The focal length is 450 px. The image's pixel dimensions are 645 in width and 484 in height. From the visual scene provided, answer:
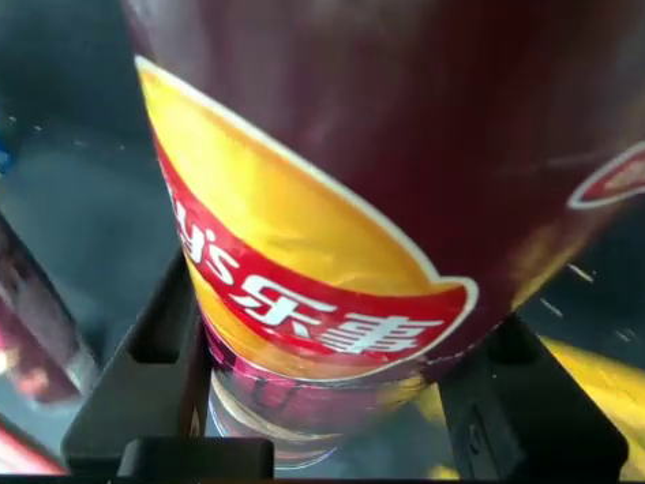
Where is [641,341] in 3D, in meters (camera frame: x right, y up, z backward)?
(0.267, -0.084, -0.395)

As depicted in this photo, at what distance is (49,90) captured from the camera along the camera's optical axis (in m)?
0.515

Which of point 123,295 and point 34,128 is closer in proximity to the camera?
point 123,295

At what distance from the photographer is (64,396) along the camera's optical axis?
1.105 feet

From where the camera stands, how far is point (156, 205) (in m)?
0.541

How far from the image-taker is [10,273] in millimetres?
251

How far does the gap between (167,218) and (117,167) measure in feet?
0.341

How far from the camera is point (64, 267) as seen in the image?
18.49 inches

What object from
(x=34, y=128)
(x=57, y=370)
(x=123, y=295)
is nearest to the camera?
(x=57, y=370)

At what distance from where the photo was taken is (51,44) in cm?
45.9

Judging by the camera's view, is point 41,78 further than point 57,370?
Yes

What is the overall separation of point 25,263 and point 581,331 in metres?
0.440

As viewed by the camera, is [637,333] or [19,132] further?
[19,132]

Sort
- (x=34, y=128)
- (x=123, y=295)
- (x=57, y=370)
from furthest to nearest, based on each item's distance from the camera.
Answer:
(x=34, y=128) > (x=123, y=295) > (x=57, y=370)

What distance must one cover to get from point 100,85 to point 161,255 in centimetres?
19.8

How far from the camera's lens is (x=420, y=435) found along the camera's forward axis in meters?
0.374

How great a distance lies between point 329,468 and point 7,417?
0.273 metres

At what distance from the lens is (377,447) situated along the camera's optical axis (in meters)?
0.369

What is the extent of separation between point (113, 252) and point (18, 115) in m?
0.282

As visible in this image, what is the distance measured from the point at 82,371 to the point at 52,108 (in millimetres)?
365

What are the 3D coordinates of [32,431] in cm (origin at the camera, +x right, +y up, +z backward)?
(-23.9, -15.6, -34.7)

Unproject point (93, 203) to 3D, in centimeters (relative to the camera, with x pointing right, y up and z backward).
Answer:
(-29.1, 4.9, -54.4)

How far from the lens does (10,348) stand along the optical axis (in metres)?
0.272
